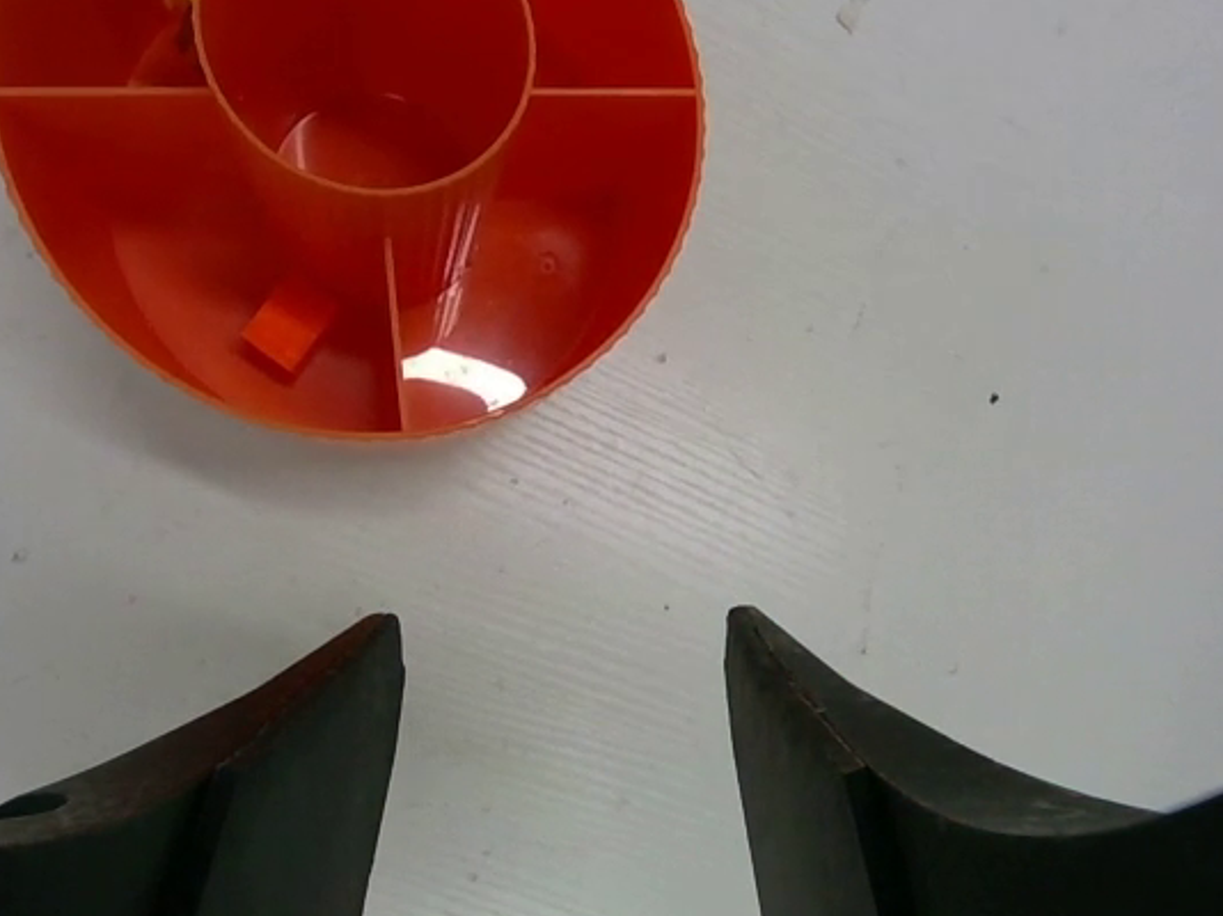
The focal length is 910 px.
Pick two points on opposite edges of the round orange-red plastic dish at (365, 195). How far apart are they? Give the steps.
Physical span ~ 14.0 cm
Edges: (12, 196), (695, 196)
Span in the image = 695 - 12 = 683 px
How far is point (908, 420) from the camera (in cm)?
32.4
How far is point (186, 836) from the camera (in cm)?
7.2
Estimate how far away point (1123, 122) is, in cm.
34.7
